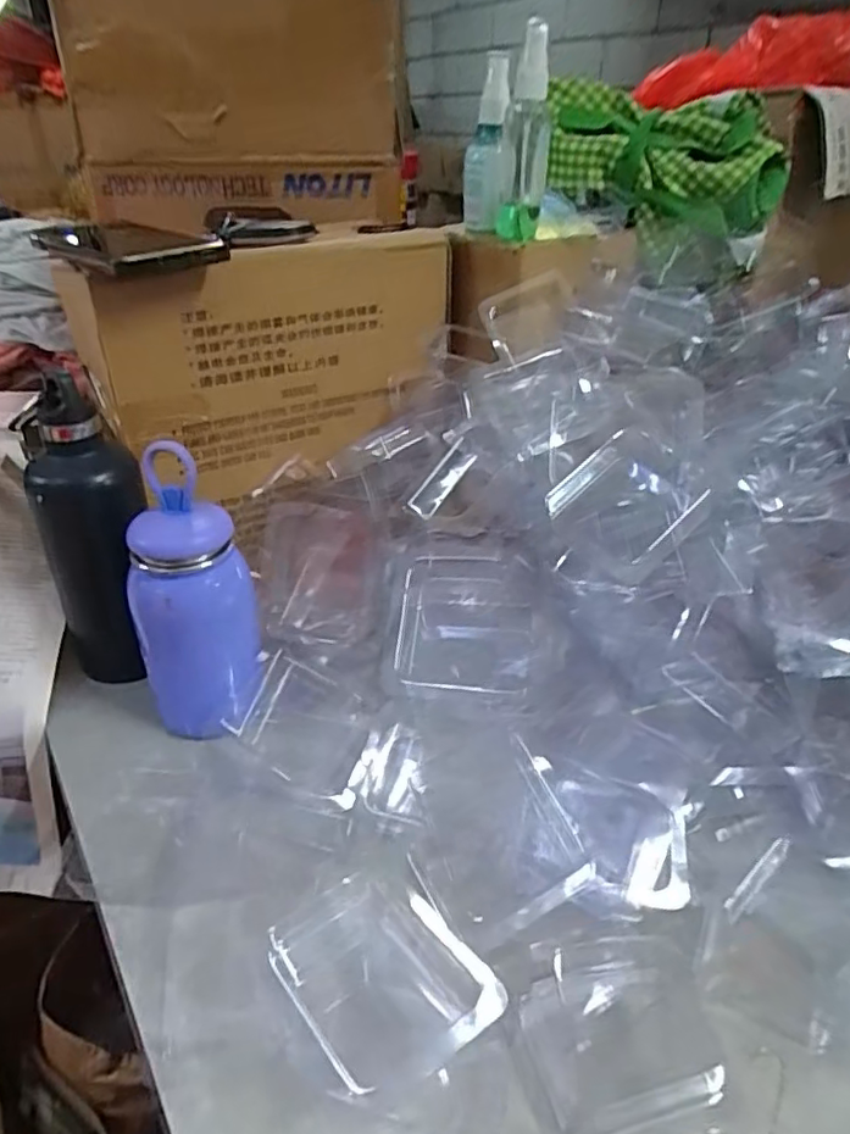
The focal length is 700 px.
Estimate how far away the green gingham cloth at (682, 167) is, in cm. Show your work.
Edge pixels: (549, 150), (789, 169)
Actual span: about 20.1 cm
Span in the image = sqrt((789 - 549)^2 + (169 - 150)^2) = 241 px
Depth = focal length * actual span / span in the image = 700 * 20.1 / 241 = 58.4 cm
